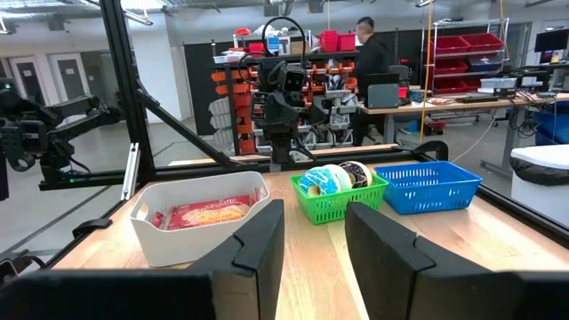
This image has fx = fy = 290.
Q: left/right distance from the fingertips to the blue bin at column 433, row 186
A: 23.1 centimeters right
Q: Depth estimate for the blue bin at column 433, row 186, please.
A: 47.1 centimeters
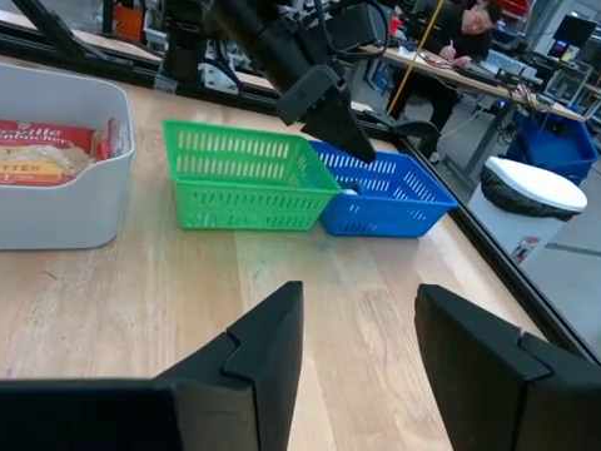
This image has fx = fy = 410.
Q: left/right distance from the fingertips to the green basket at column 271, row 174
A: 6.5 centimeters left
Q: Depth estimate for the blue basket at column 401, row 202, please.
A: 41.2 centimeters
